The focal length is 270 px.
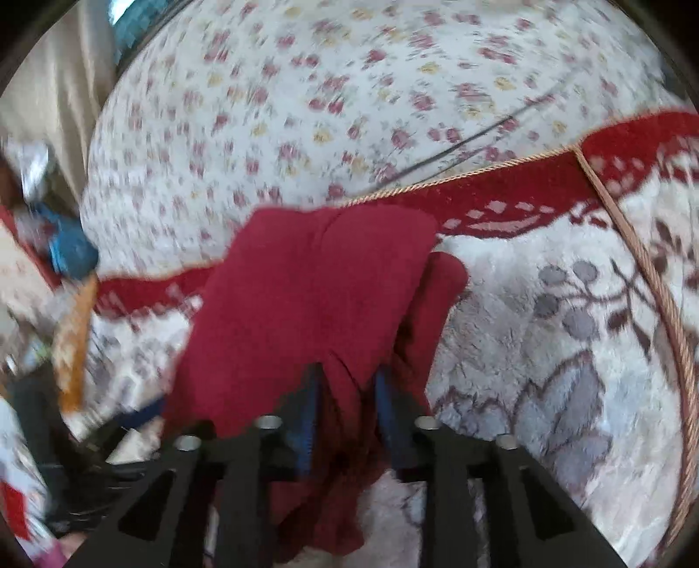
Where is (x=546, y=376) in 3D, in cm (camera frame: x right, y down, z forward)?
(11.9, 4.5, 12.2)

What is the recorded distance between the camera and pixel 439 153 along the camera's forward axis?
28.4 cm

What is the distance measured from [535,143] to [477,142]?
0.087 meters

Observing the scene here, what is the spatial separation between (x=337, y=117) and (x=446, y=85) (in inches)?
5.96

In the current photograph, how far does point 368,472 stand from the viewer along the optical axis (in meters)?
0.123

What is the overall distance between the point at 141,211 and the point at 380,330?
0.631m

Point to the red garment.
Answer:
(314, 296)

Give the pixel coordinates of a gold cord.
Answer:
(655, 279)

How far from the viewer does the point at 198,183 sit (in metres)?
0.392

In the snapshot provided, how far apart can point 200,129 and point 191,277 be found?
0.278 metres

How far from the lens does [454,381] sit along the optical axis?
5.87 inches

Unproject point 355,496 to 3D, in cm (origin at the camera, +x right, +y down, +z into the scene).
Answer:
(0.6, 11.0, 12.3)

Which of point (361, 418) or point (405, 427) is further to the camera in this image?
point (361, 418)

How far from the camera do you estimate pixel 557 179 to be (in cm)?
21.7

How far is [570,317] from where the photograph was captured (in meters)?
0.133

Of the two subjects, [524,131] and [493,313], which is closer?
[493,313]

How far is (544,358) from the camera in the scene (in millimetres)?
129

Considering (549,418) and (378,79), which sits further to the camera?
(378,79)

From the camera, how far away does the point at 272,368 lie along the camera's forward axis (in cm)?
14.7
